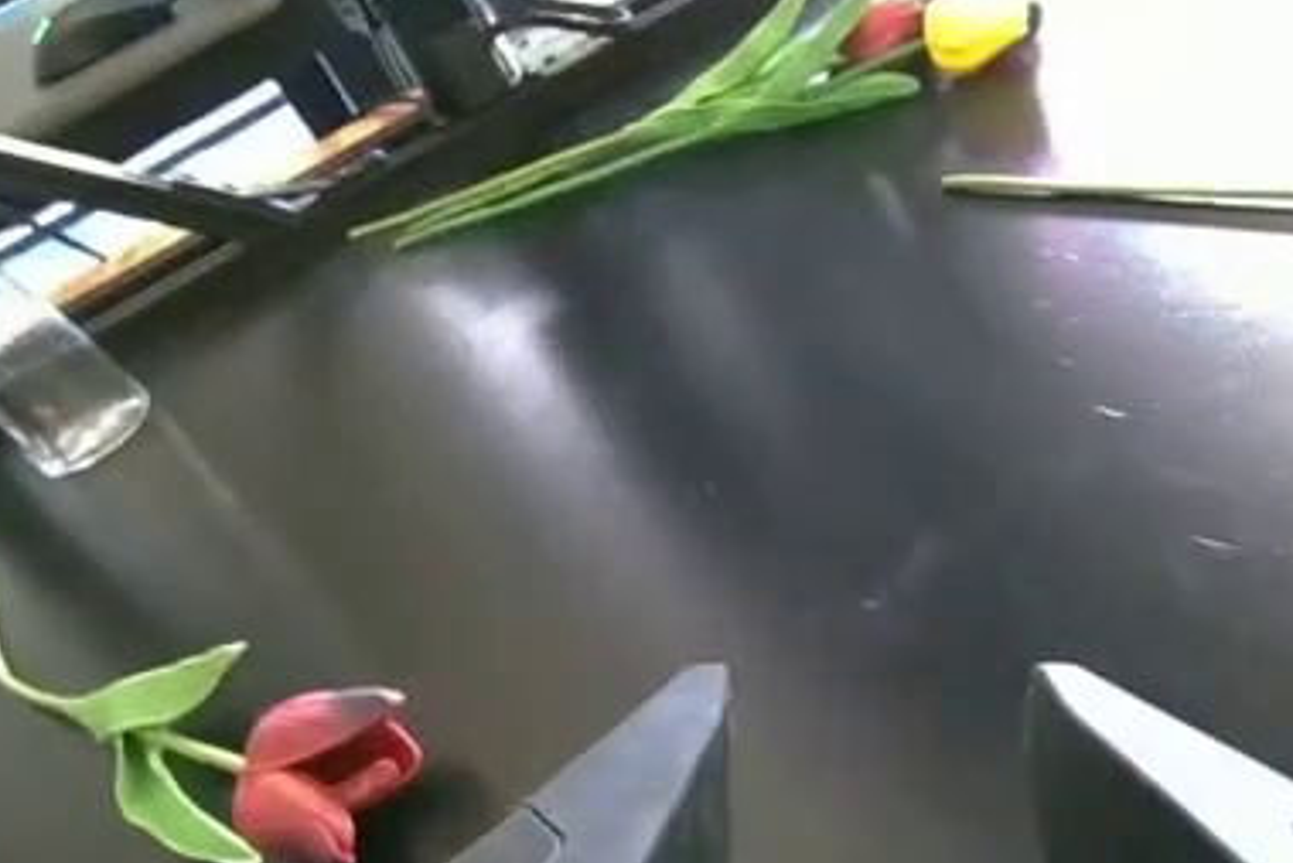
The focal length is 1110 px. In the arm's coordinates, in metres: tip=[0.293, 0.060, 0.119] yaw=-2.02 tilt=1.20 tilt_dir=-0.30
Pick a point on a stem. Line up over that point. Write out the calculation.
Stem: at (22, 690)
Going straight down, the gripper lands: below the image
Offset right in the image ≈ -0.352 m
Offset up in the image ≈ 0.175 m
Image right, in the arm's axes = (cos(yaw), sin(yaw)) = (cos(-2.02), sin(-2.02)) = (-0.434, -0.901)
Image up, in the arm's axes = (-sin(yaw), cos(yaw)) = (0.901, -0.434)
Move = offset right · image right + offset up · image up = -0.352 · (-0.434, -0.901) + 0.175 · (0.901, -0.434) = (0.310, 0.241) m
New position = tip + move = (0.293, 0.060) + (0.310, 0.241) = (0.603, 0.301) m
Length of the move = √(0.310² + 0.241²) = 0.393 m
Lined up to begin with (within 0.02 m)? 0.393 ≥ 0.02, so no
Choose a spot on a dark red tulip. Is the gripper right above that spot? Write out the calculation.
Dark red tulip: at (336, 755)
Going straight down, the gripper lands: below the image
Offset right in the image ≈ -0.181 m
Offset up in the image ≈ 0.101 m
Image right, in the arm's axes = (cos(yaw), sin(yaw)) = (cos(-2.02), sin(-2.02)) = (-0.434, -0.901)
Image up, in the arm's axes = (-sin(yaw), cos(yaw)) = (0.901, -0.434)
Move = offset right · image right + offset up · image up = -0.181 · (-0.434, -0.901) + 0.101 · (0.901, -0.434) = (0.170, 0.119) m
New position = tip + move = (0.293, 0.060) + (0.170, 0.119) = (0.463, 0.179) m
Length of the move = √(0.170² + 0.119²) = 0.208 m
Lined up (within 0.02 m)? 0.208 ≥ 0.02, so no
